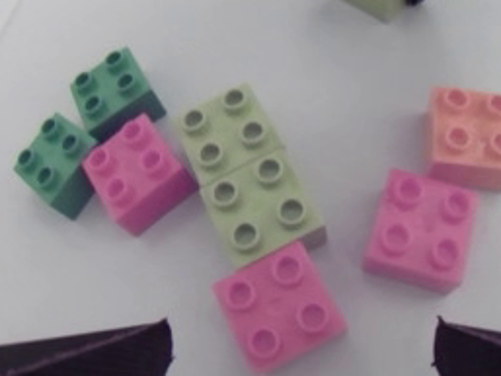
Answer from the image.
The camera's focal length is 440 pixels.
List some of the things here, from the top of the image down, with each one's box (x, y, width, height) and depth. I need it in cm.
dark green toy brick: [70, 47, 96, 95], 16.3 cm
dark green toy brick: [16, 113, 80, 107], 15.0 cm
pink toy brick: [82, 115, 115, 121], 14.8 cm
pink toy brick: [363, 169, 117, 123], 13.3 cm
pink toy brick: [212, 242, 135, 132], 12.9 cm

